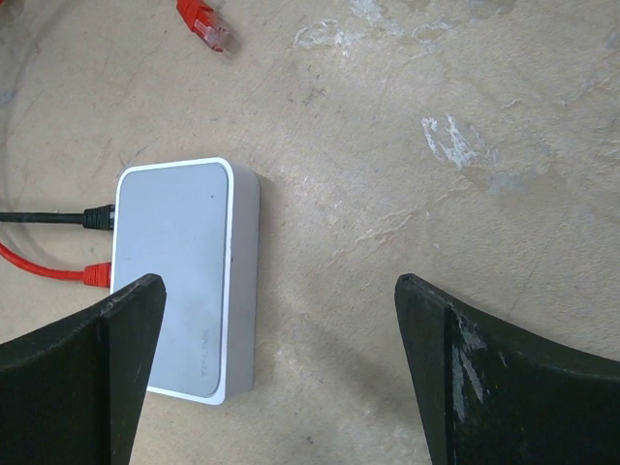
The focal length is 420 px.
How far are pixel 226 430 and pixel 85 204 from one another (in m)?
0.15

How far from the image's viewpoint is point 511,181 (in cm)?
15.3

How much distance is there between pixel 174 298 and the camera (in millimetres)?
180

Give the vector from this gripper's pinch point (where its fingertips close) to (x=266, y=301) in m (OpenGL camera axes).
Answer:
(-0.008, -0.003, -0.040)

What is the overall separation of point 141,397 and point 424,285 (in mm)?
97

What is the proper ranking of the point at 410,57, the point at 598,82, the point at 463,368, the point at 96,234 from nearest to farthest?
the point at 463,368, the point at 598,82, the point at 410,57, the point at 96,234

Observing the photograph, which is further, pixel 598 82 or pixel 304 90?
pixel 304 90

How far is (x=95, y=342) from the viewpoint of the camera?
0.09m

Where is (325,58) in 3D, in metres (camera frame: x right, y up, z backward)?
(0.007, 0.077, -0.187)

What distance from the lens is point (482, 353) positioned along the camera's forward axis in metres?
0.09

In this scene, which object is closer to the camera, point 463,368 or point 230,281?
point 463,368

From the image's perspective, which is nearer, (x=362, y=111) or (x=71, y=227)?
(x=362, y=111)

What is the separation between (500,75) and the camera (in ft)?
0.52

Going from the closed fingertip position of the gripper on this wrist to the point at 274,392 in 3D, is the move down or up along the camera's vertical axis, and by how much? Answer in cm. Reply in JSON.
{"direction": "down", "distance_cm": 4.2}

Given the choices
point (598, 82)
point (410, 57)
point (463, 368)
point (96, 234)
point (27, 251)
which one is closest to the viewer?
point (463, 368)

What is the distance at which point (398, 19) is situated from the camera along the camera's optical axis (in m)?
0.17

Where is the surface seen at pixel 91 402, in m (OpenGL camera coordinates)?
(-0.049, -0.038, -0.090)

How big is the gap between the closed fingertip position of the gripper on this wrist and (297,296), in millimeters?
34

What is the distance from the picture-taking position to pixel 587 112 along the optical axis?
0.478 feet

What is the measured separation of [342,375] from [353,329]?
0.062ft

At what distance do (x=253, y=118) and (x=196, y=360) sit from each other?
113 millimetres

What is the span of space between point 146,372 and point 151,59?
17.9 centimetres

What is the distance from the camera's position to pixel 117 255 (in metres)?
0.20

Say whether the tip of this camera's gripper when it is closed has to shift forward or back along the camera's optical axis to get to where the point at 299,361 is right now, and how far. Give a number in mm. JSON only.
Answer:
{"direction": "forward", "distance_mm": 31}

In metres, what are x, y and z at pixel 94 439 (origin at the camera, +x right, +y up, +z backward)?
(-0.049, -0.047, -0.092)

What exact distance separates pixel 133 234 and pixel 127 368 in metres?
0.10

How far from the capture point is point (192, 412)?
197mm
